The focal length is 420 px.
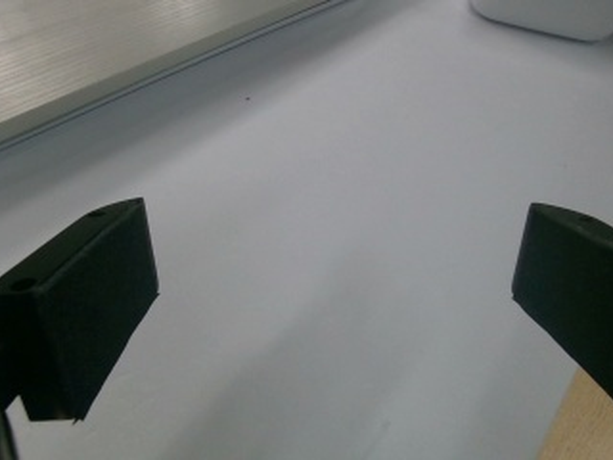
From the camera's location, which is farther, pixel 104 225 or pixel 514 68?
pixel 514 68

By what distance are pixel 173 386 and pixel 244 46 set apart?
22.6cm

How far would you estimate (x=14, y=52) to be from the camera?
22.9cm

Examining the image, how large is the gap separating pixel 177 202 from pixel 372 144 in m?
0.11

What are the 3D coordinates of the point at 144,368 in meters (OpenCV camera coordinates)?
(-0.057, 0.049, 0.145)

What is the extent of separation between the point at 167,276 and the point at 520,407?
0.470 ft

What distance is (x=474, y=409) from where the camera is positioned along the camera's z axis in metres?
0.15

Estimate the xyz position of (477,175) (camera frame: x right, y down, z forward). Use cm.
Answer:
(9.3, -3.0, 22.5)

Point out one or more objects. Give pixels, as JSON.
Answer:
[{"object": "white tub", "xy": [550, 16]}]

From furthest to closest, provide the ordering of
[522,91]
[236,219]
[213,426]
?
[522,91] > [236,219] > [213,426]

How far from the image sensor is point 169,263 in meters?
0.17

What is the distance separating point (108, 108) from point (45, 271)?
7.51 inches

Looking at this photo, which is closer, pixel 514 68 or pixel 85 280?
pixel 85 280

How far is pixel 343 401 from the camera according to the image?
14.5 centimetres

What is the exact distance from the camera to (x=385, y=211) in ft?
0.66

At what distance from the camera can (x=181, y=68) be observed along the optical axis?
25.4 cm

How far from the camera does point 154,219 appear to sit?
0.611ft

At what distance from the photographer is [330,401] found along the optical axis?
0.475 ft
